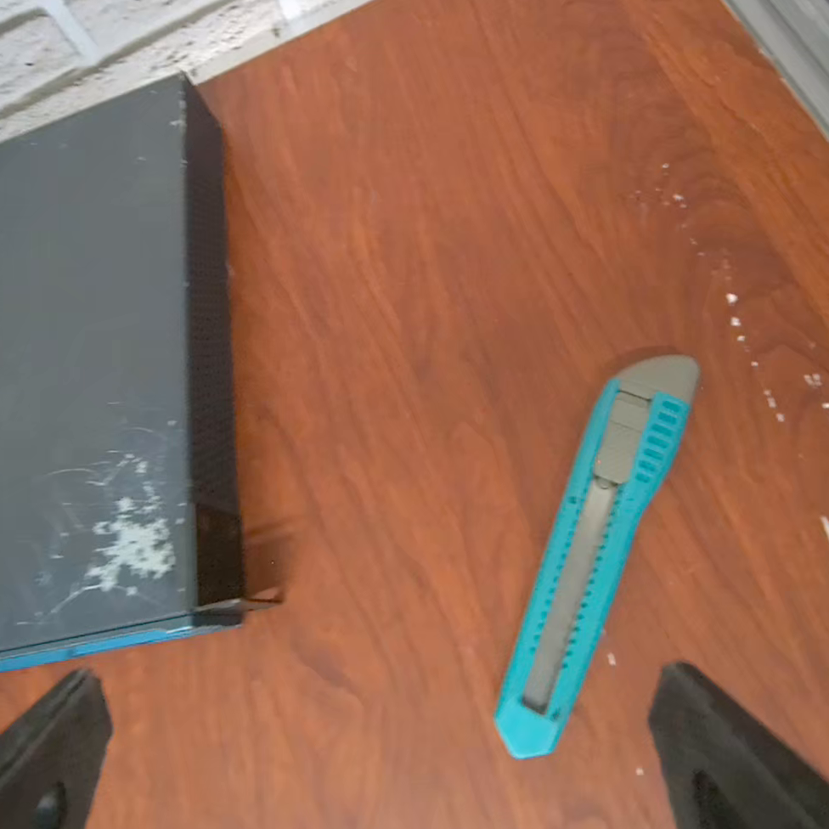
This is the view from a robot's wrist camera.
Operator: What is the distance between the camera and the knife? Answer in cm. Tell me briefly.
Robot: Around 23.0 cm.
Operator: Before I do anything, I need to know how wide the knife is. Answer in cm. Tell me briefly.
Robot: Around 3.0 cm across.
